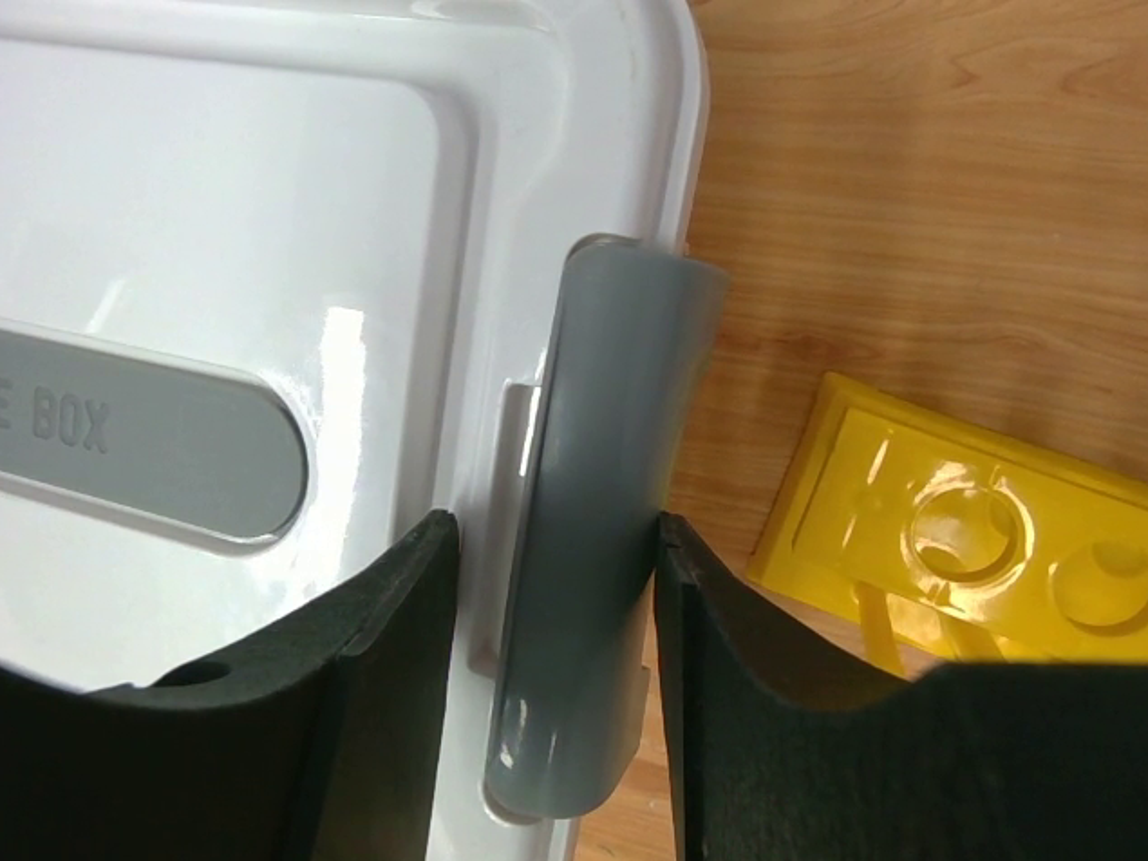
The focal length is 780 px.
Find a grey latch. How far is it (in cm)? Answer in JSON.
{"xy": [642, 297], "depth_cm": 12.6}
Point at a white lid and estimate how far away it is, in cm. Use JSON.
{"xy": [273, 190], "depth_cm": 14.4}
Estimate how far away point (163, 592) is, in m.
0.163
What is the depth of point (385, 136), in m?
0.137
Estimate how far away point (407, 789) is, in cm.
9.7
